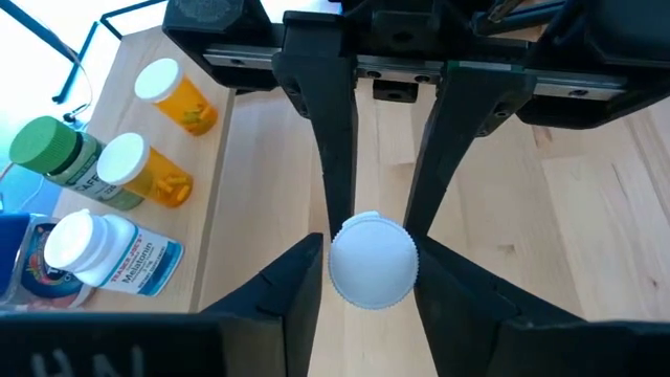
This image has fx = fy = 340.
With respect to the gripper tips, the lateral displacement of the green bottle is 23cm to the left.
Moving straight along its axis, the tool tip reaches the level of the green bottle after 15cm.
